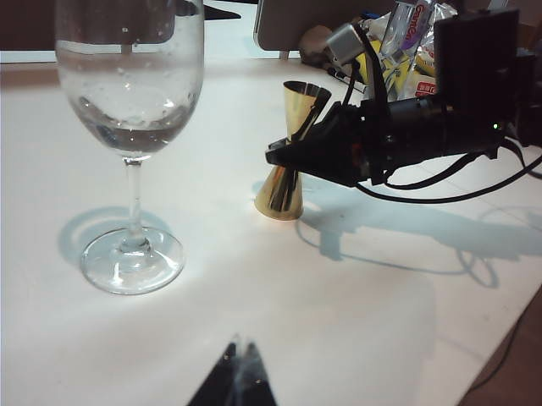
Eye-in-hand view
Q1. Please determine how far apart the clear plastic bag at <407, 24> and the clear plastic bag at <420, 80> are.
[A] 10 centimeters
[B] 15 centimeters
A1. [B] 15 centimeters

